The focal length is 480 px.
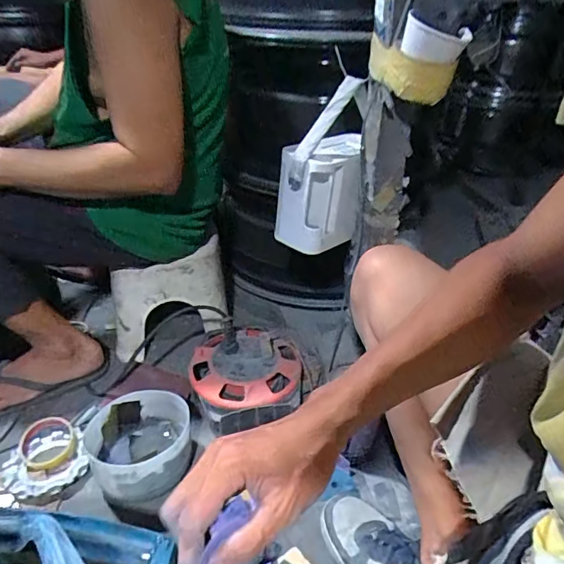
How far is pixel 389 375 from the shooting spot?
38.5cm

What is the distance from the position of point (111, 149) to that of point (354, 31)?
45.0 centimetres

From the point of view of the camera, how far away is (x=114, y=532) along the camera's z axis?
518 millimetres

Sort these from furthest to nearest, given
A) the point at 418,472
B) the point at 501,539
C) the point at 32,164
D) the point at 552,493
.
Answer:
the point at 32,164
the point at 418,472
the point at 501,539
the point at 552,493

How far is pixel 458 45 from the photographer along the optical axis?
0.571 m

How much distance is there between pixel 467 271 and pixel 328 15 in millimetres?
634

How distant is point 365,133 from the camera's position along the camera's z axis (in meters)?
0.705

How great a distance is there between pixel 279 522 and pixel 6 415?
0.705 meters

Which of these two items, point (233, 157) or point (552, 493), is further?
point (233, 157)

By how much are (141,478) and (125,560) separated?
0.564 feet

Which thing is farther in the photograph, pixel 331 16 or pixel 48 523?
pixel 331 16

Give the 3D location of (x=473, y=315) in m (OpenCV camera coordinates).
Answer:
(0.161, 0.028, 0.403)

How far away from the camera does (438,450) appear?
1.600ft

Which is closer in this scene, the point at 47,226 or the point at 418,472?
the point at 418,472

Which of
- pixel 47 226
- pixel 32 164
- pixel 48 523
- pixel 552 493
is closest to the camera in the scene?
pixel 552 493

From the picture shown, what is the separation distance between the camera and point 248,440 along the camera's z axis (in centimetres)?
35.1

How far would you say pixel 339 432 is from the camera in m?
0.362

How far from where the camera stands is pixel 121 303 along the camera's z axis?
0.915 m

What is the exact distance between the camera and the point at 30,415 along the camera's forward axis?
840 mm

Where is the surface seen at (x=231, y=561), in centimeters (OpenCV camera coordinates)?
(-3.4, 18.8, 32.3)

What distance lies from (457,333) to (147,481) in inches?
19.95

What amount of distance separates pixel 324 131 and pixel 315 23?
0.251m

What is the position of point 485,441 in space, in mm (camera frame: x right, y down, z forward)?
(199, 156, 469)
